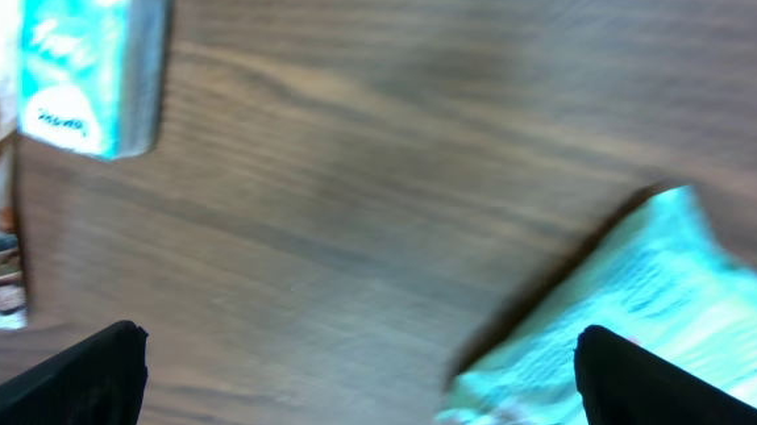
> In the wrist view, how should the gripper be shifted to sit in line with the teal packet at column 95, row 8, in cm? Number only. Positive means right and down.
[-10.6, -6.7]
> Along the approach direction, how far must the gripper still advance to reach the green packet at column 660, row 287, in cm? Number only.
4.5
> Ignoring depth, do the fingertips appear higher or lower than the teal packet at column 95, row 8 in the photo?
lower
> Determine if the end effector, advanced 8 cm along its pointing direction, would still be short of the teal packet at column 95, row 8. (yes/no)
yes
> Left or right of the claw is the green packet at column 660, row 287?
right
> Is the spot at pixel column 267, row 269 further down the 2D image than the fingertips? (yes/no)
no
